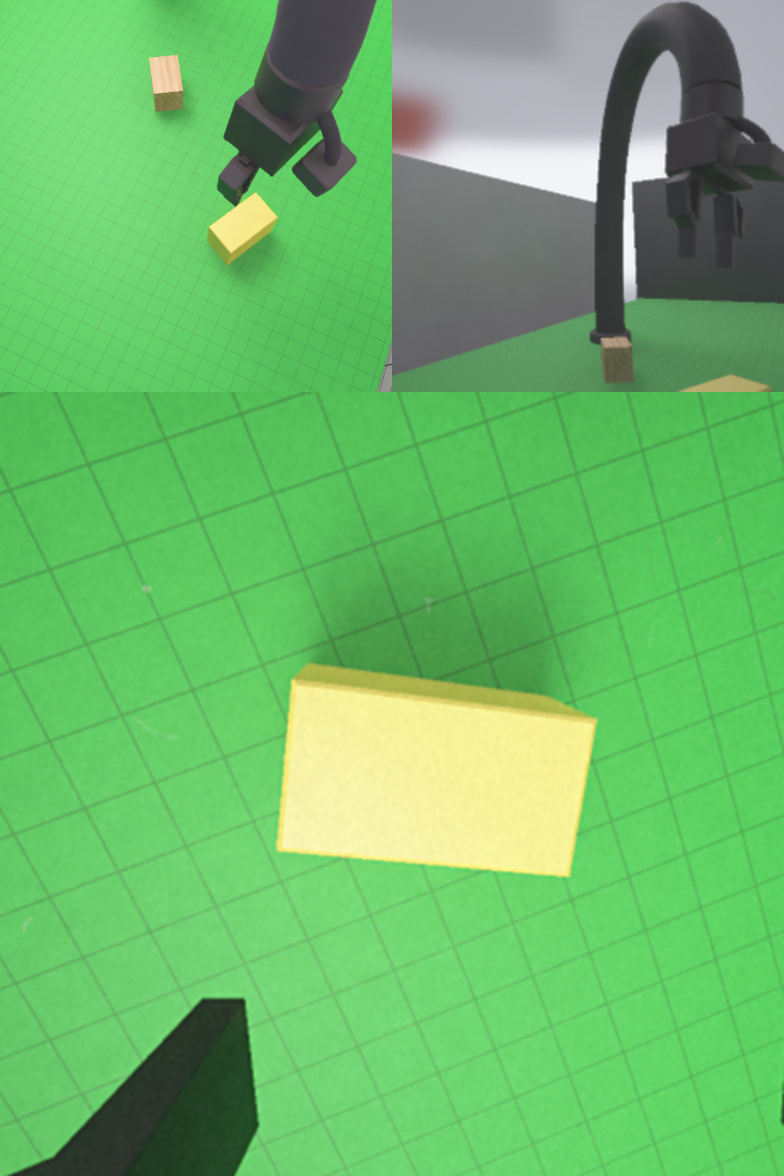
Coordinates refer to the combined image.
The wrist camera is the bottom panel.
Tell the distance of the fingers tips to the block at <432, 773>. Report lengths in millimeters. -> 113
